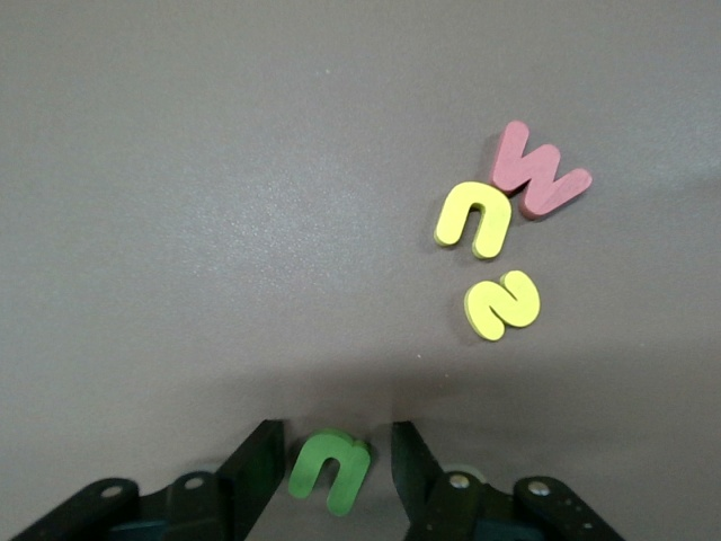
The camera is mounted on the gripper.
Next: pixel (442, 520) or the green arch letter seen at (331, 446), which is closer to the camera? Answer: Going with pixel (442, 520).
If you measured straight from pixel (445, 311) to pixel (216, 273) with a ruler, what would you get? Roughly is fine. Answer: ~3 in
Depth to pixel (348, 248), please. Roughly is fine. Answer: Its depth is about 6 in.
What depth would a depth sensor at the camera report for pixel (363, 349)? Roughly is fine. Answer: 6 in.
